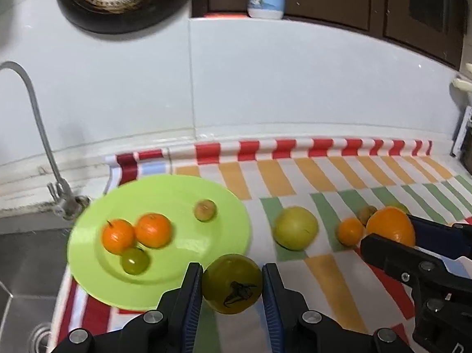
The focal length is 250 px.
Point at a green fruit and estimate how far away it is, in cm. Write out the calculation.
Pixel: (295, 228)
Opposite edges: (282, 246), (308, 210)
Size in pixels = sqrt((308 - 282)^2 + (246 - 210)^2) = 44 px
Physical size: about 4.8 cm
Distance from the camera = focal length * physical size / size in pixels = 250 * 4.8 / 44 = 27.3 cm
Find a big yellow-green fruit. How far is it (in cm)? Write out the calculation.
Pixel: (233, 279)
Opposite edges: (207, 301), (257, 265)
Size in pixels = sqrt((257 - 207)^2 + (301 - 265)^2) = 62 px
Physical size: about 2.8 cm
Distance from the camera = focal length * physical size / size in pixels = 250 * 2.8 / 62 = 11.3 cm
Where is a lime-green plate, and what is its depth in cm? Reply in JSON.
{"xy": [172, 196], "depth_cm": 34.5}
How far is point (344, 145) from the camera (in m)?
0.442
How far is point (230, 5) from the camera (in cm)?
33.5
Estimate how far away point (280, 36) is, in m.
0.329
